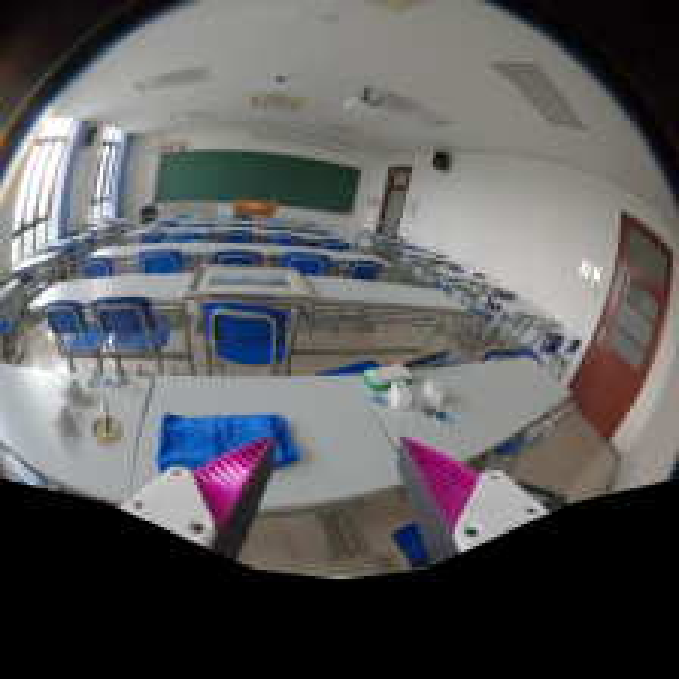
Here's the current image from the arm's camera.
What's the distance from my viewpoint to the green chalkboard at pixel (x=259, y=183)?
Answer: 18.9 ft
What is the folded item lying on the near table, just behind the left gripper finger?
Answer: It is a piece of blue cloth that looks like a towel.
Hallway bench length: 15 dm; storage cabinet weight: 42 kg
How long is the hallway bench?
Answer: The hallway bench is 15 dm long.
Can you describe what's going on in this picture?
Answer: A gripper with two pink-lined fingers is held over a row of pale tables with a few small items on them. Beyond it, rows of desks and seats fill a bright room with windows on the left and a reddish door on the right.
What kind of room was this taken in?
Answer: A classroom.
